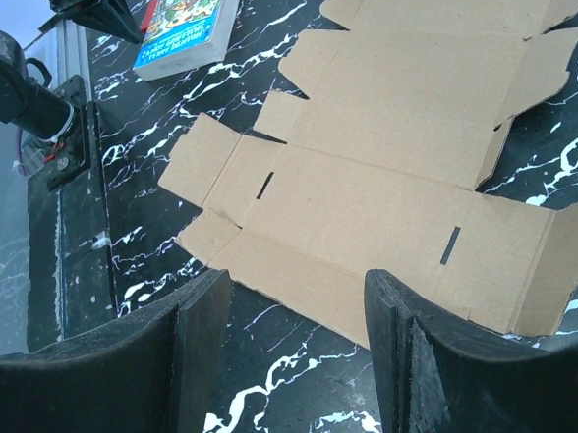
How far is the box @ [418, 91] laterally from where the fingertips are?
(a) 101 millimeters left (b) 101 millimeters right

b

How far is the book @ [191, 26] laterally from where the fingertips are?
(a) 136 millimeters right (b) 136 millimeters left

b

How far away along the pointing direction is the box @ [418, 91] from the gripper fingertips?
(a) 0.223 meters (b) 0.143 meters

a

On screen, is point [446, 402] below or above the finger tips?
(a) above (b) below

b

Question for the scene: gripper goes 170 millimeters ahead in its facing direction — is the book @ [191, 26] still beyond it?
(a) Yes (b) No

a

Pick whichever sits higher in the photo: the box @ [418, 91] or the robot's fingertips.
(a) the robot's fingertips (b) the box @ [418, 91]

b

